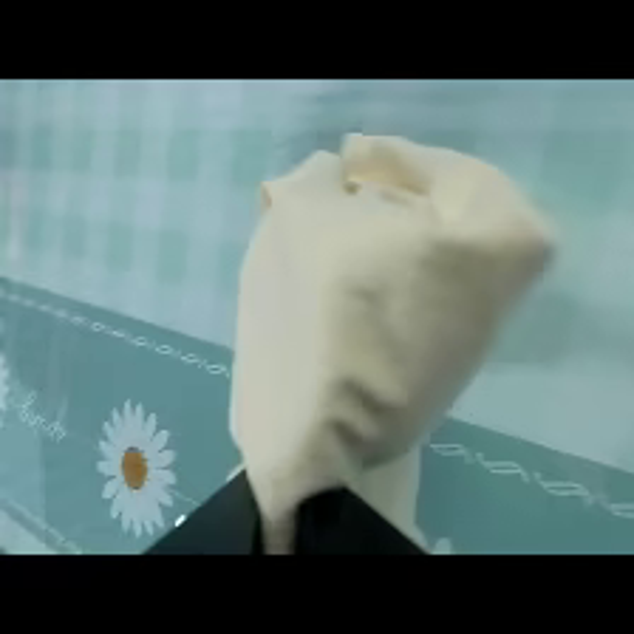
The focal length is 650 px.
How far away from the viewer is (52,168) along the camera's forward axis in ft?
2.175

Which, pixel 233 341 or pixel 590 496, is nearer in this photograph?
pixel 590 496

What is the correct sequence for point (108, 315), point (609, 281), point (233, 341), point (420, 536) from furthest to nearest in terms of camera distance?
1. point (108, 315)
2. point (233, 341)
3. point (420, 536)
4. point (609, 281)

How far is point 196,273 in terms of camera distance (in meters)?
0.521

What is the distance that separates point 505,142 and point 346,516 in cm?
26.0

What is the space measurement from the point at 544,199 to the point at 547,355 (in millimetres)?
79

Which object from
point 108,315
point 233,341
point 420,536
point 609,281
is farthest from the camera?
point 108,315

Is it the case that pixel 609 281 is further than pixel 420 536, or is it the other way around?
pixel 420 536

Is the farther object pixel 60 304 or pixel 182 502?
pixel 60 304

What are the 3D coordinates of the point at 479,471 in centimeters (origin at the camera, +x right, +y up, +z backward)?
(11.6, -6.7, -36.9)

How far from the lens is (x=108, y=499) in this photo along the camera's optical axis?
24.74 inches

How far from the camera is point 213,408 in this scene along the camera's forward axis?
20.43 inches

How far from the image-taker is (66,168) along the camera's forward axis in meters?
0.644

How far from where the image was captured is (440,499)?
387 mm

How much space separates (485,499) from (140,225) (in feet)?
1.203

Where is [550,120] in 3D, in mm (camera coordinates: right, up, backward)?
(136, 115, -322)

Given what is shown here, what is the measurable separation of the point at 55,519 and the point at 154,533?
6.97 inches

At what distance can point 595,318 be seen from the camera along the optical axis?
320mm

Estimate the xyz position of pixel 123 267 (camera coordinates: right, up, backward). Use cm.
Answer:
(-13.8, 7.8, -59.1)

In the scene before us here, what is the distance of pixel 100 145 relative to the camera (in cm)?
60.0

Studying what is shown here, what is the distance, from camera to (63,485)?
0.684 meters

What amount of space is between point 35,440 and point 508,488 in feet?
1.761

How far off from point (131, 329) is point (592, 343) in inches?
15.39
